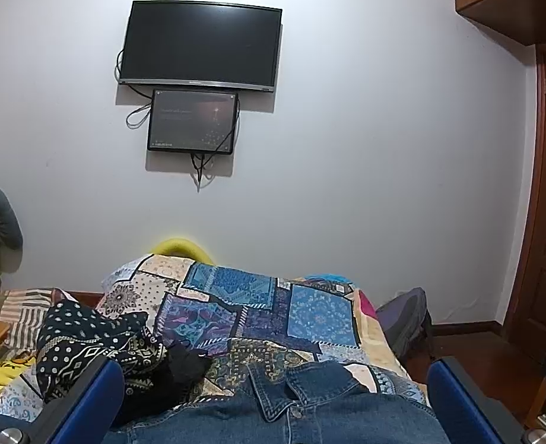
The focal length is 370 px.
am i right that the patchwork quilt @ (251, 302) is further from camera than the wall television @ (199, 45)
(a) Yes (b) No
b
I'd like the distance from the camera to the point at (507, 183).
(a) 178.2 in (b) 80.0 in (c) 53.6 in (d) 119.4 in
b
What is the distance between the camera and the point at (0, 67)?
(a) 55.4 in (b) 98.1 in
a
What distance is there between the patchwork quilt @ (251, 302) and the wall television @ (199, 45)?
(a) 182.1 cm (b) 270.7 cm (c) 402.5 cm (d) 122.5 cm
d
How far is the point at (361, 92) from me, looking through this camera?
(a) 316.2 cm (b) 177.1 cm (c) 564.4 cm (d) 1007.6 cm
b
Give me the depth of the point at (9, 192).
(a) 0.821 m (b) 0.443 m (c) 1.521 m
c
